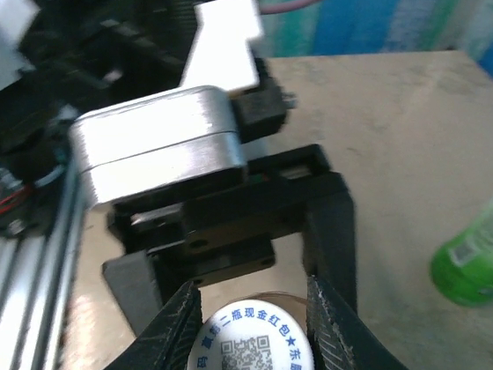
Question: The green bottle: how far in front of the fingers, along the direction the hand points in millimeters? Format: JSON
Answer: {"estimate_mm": 184}

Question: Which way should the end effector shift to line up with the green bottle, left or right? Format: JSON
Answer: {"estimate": "right"}

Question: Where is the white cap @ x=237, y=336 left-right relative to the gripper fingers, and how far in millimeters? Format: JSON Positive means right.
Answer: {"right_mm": -4}

